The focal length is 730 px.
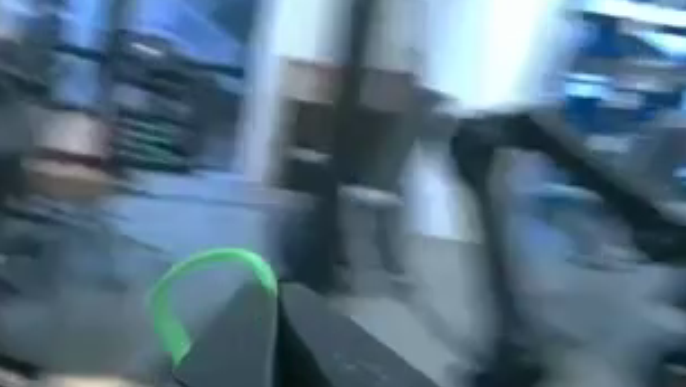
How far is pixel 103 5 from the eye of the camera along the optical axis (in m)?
3.568

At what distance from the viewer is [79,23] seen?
140.16 inches

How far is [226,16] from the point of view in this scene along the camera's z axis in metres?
3.753

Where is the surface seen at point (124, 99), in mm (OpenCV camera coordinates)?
(-1127, -483, 3595)

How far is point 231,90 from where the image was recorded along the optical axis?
383.2 cm

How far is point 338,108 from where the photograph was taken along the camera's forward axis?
2.196ft

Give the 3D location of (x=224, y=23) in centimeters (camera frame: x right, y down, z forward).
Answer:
(-62.9, -89.3, 375.6)

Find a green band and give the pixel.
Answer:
(213, 287)

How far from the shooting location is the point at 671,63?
4.067 m

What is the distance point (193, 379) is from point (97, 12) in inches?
150.82

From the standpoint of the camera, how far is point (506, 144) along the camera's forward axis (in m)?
0.733

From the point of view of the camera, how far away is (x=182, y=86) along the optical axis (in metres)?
3.695
